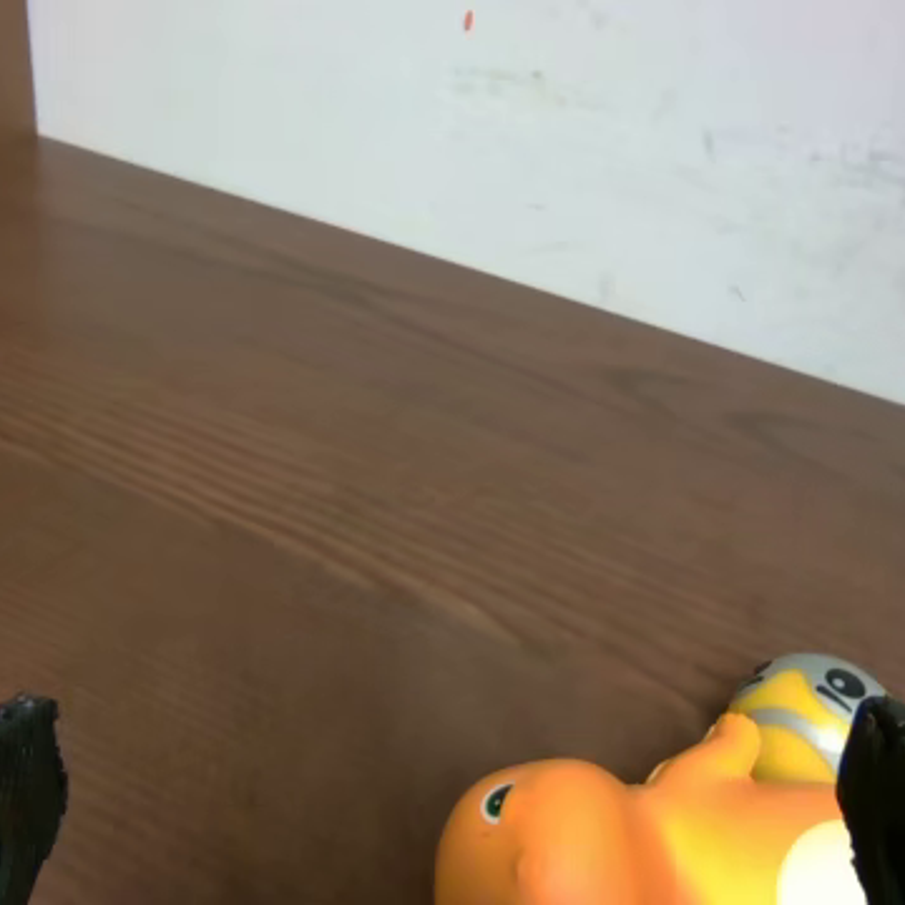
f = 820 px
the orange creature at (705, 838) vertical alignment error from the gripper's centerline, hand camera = Down by 109 millimeters.
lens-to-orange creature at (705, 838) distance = 209 millimeters.
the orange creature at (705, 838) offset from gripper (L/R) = Right by 69 millimeters.
